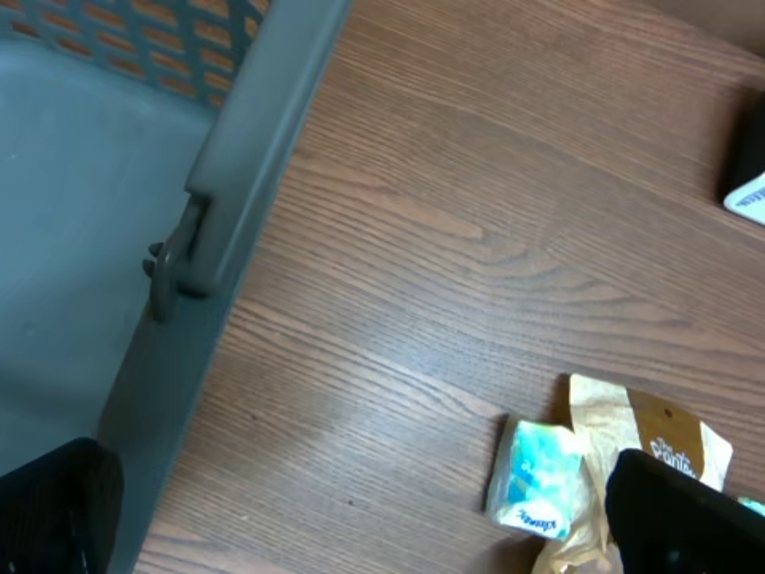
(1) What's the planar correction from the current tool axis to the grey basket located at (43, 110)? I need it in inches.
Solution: Left: 8.4 in, then up: 1.1 in
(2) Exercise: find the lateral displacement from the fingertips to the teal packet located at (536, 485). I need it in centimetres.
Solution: Right: 12.1 cm
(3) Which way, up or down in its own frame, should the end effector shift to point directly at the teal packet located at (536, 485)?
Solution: Down
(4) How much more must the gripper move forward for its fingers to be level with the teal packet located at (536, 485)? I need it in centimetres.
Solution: 18.5 cm
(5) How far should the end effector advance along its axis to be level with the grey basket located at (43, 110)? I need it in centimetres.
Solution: 29.5 cm
